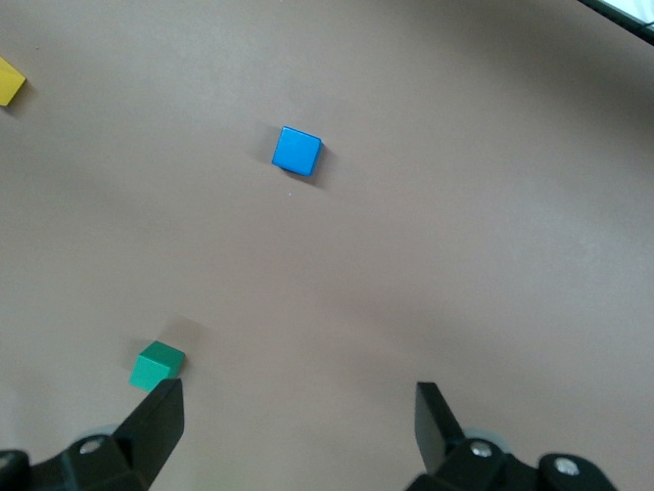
- The spot at [298, 461] is it farther from camera than the spot at [277, 148]?
- Yep
- How much distance separates the camera from the spot at [352, 69]? Tell me briefly.
- The camera is separated from the spot at [352, 69] by 517 mm.
- Is the spot at [205, 55] less than 1200 mm out from the lens?
- Yep
- please estimate depth for the spot at [55, 202]
Tell me briefly.
- Looking through the camera, the spot at [55, 202] is about 562 mm away.
- How far into the scene is the spot at [349, 296], counting from the camera? Tell me briefly.
- The estimated depth of the spot at [349, 296] from the camera is 569 mm.
